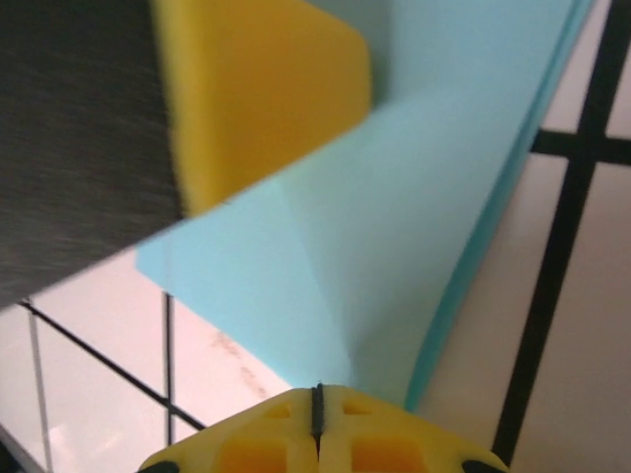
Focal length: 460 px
Question: ok so point <30, 434> and point <344, 432>, which one is further away from the camera in this shot
Answer: point <30, 434>

Question: Please give distance of point <30, 434> from point <560, 119>. Roughly is fine.
Answer: 286 millimetres

Question: What is the distance between the camera and point <560, 119>? Roughly is fine.
Answer: 71 millimetres

